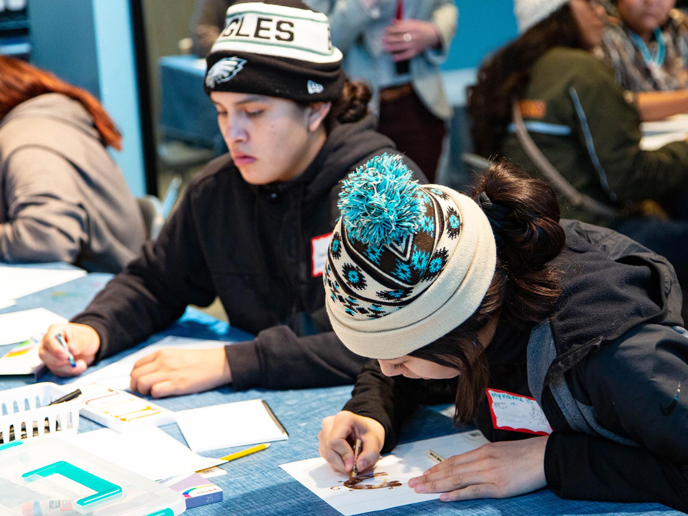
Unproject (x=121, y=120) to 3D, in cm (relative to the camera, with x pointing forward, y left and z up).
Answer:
(416, 119, 74)

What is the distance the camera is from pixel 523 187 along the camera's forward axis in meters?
1.09

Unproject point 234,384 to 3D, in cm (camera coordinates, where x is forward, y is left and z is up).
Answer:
(145, 20, -24)

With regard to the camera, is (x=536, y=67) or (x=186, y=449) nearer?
(x=186, y=449)

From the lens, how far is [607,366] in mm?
1020

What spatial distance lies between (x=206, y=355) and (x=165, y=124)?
3.18 meters

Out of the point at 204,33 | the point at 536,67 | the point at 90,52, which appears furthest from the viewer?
the point at 90,52

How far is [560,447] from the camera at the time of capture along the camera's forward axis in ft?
3.53

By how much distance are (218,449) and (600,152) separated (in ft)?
6.42

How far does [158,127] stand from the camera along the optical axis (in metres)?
4.39

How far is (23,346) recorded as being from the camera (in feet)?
5.36

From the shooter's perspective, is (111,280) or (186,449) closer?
(186,449)

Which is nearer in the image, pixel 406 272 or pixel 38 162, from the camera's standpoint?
pixel 406 272

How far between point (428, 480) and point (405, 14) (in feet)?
7.68

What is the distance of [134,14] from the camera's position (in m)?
4.05

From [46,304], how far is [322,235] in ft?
2.44

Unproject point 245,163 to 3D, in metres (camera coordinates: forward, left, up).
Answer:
(1.61, 0.20, 0.19)

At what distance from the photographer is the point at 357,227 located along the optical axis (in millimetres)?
950

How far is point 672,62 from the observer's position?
139 inches

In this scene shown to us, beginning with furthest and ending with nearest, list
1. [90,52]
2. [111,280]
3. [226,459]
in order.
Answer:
[90,52]
[111,280]
[226,459]

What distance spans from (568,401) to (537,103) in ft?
6.22

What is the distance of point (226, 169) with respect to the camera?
1786 mm

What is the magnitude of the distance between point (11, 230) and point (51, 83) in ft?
2.03
